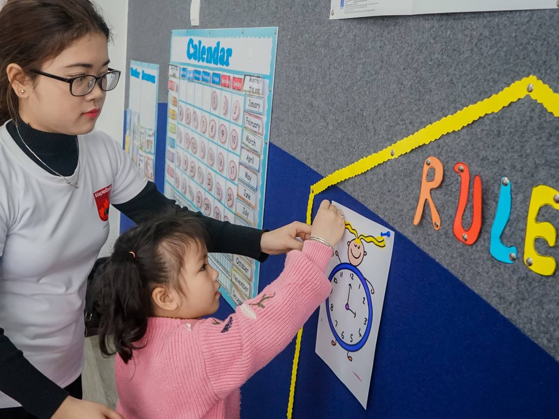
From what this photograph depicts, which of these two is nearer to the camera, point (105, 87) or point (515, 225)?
point (515, 225)

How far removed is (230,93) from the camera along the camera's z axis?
56.5 inches

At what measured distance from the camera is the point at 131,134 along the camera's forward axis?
2.53 meters

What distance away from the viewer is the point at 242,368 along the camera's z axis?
0.88 meters

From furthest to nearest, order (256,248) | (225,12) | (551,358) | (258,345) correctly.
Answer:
(225,12), (256,248), (258,345), (551,358)

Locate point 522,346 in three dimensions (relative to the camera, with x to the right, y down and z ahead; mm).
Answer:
(258, 146, 681)

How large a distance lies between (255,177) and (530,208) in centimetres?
75

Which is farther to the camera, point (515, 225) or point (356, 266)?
point (356, 266)

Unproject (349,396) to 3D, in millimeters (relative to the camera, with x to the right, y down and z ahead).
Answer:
(114, 308, 1033)

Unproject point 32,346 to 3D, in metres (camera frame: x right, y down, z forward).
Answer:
(-0.43, 0.24, 1.06)

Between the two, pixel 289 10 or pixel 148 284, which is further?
pixel 289 10

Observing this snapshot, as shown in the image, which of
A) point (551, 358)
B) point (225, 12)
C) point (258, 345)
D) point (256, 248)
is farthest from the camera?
point (225, 12)

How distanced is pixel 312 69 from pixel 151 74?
4.00 feet

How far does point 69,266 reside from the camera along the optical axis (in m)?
1.08

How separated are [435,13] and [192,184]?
107 centimetres

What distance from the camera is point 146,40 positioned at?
89.7 inches

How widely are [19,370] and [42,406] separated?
0.20ft

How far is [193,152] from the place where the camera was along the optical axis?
1.72m

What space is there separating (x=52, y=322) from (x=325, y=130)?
23.0 inches

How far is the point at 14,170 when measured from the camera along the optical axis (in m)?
0.97

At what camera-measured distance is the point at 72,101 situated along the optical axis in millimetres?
967

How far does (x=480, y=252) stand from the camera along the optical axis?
0.73 meters

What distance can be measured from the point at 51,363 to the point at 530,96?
35.5 inches
